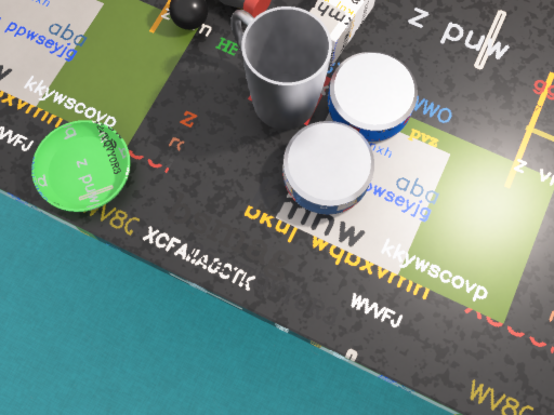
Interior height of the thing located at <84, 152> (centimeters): 1.5 cm
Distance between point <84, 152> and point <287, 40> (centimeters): 22.5 cm
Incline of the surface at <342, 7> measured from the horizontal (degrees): 0 degrees
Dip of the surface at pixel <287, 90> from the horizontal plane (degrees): 90 degrees
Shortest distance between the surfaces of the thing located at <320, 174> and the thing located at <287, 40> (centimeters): 1.2 cm
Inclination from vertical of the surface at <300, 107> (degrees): 4 degrees
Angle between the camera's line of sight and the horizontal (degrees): 72 degrees
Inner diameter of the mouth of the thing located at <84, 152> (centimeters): 8.8 cm
